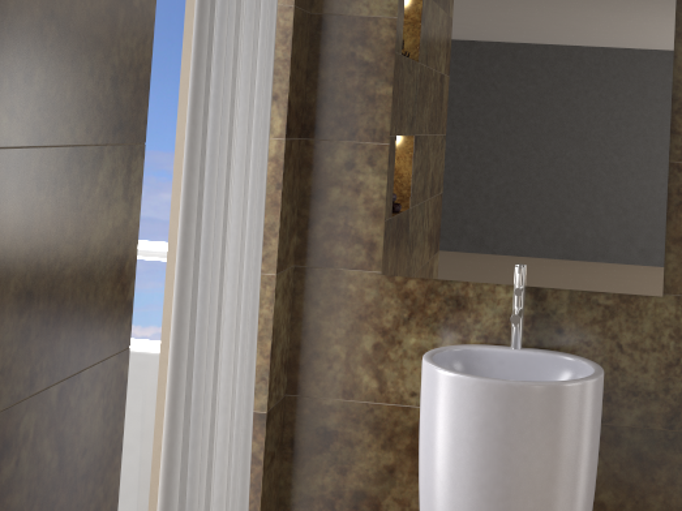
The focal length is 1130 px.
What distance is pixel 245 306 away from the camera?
2628 mm

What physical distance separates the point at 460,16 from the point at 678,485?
1.39m

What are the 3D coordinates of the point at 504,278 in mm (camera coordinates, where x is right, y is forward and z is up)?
(447, 3124, -60)

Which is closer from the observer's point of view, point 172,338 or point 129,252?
point 129,252

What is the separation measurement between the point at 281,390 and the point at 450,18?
1123 mm

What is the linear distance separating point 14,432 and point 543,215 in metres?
1.76

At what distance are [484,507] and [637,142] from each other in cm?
102

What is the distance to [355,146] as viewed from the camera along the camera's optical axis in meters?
3.18

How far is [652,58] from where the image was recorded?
9.77 ft

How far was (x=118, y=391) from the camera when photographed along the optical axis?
6.70 feet

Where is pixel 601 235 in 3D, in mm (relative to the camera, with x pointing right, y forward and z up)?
(708, 3060, 54)

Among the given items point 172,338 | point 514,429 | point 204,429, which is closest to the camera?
point 172,338

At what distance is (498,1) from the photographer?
3.04 meters

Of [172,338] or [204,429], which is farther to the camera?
[204,429]

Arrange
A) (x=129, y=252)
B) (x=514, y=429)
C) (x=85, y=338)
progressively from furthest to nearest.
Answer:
(x=514, y=429) > (x=129, y=252) > (x=85, y=338)

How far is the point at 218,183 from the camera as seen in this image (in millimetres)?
2320

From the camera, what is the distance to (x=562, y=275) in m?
3.09

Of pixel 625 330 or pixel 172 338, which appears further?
pixel 625 330

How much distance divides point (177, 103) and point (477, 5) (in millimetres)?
860

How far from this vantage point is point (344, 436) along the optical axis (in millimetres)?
3269

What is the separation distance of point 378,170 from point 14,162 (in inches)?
66.6

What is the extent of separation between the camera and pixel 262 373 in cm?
308

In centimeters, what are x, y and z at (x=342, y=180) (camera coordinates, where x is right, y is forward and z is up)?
(0, 319, 21)
